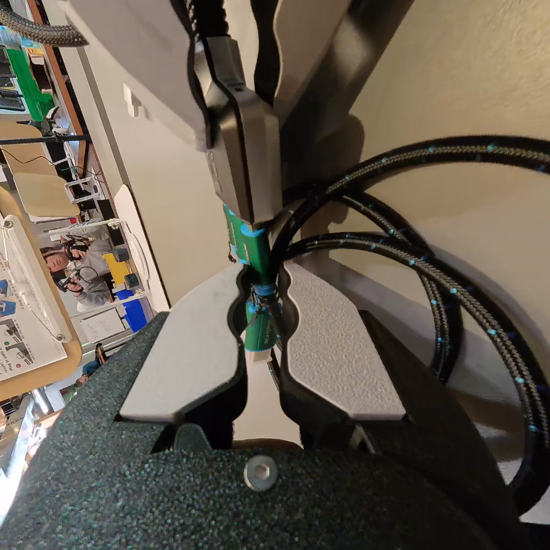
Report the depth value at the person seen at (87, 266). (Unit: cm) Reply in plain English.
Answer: The range from the camera to the person seen at (87, 266) is 188.8 centimeters.
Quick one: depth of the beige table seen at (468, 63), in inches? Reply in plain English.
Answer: The beige table seen at (468, 63) sits 3.0 inches from the camera.
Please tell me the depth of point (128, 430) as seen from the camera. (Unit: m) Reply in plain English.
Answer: The camera is separated from point (128, 430) by 0.058 meters.
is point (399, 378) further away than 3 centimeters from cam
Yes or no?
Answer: yes
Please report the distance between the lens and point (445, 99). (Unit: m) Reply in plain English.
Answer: Relative to the camera, point (445, 99) sits at a depth of 0.083 meters.
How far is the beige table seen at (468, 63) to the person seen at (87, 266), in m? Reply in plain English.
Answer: distance from the beige table seen at (468, 63) to the person seen at (87, 266) is roughly 2.266 meters
